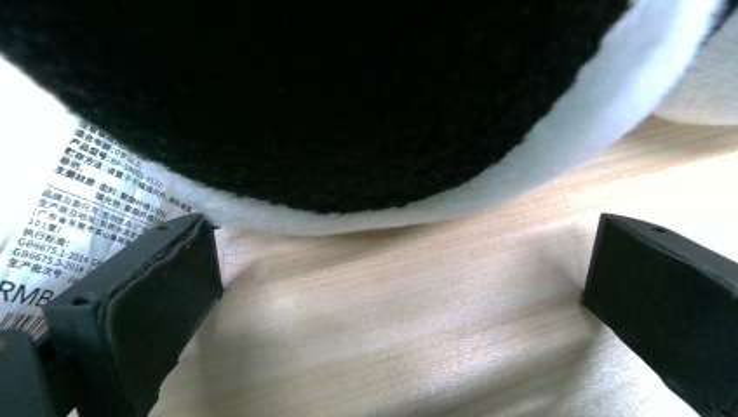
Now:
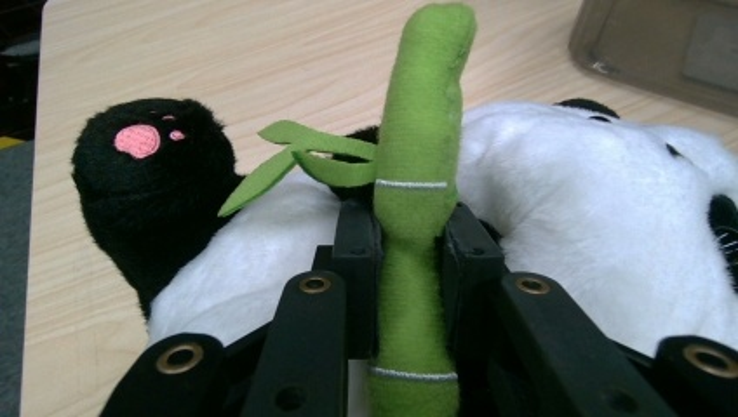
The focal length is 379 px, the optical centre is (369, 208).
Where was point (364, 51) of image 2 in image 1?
out of view
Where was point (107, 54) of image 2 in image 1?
out of view
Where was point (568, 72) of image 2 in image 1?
out of view
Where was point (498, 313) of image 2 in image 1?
on the gripper
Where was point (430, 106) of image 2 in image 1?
out of view
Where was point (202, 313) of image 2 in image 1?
out of view
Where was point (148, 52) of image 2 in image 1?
out of view
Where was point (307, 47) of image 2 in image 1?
out of view
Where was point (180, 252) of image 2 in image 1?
out of view
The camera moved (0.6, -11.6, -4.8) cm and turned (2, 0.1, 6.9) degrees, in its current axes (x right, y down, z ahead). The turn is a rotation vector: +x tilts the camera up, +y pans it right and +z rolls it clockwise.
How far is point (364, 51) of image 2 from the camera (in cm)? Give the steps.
Same point in image 1: out of view, so can't triangulate
Depth ≈ 28.3 cm
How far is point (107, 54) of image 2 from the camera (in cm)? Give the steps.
Same point in image 1: out of view, so can't triangulate
Depth ≈ 29.9 cm
